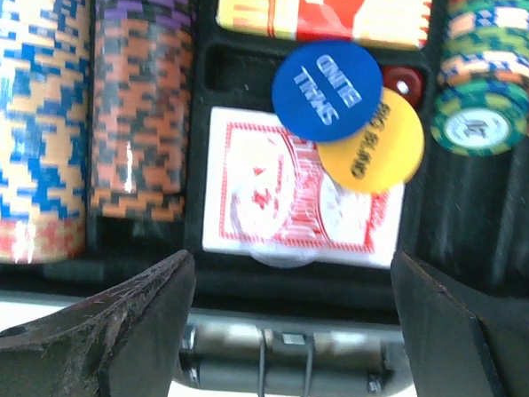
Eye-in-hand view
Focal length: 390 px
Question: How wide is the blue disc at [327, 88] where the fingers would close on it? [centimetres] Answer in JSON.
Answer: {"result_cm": 4.7}

